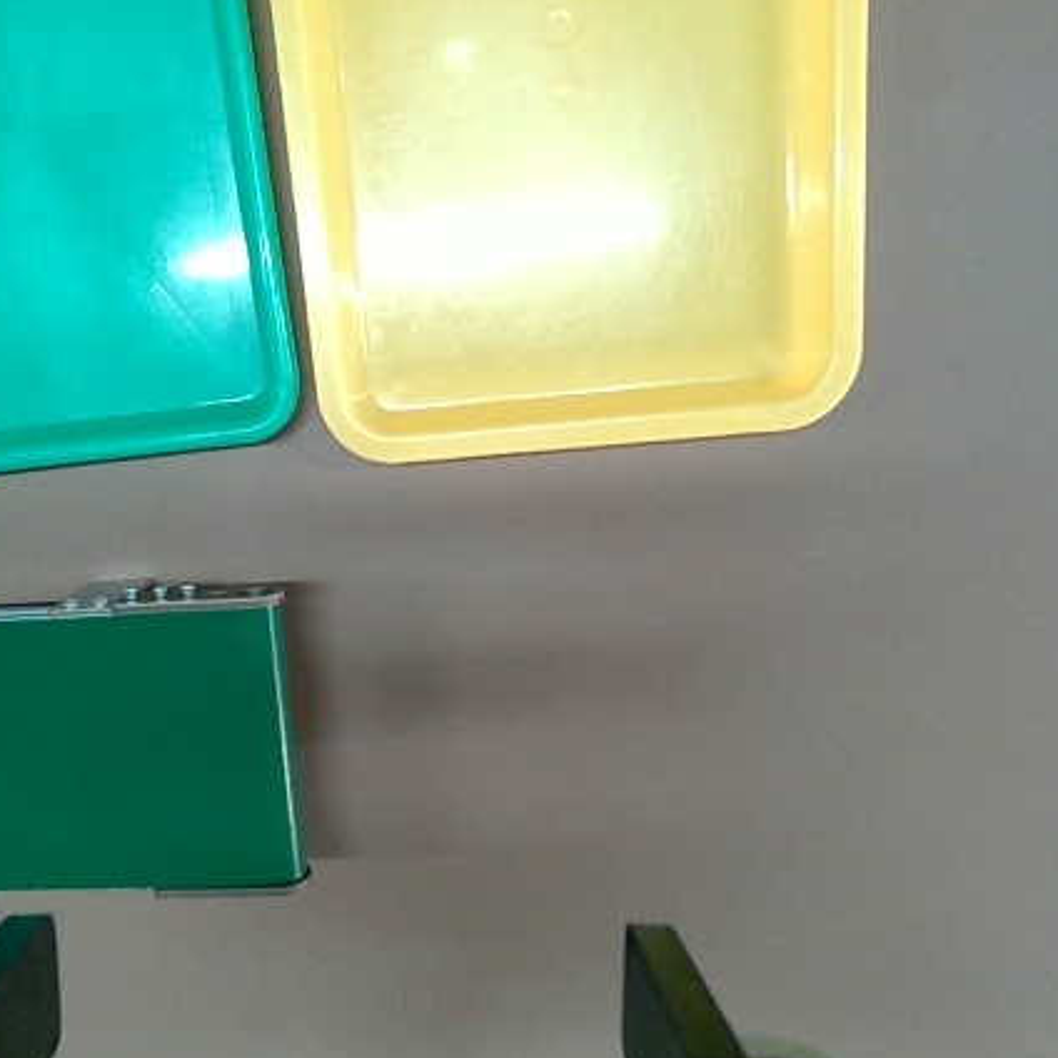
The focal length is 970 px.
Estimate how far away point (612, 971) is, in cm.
58.3
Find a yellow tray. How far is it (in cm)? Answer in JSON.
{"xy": [582, 218], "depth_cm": 47.8}
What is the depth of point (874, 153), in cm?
46.4
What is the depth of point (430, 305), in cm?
49.3
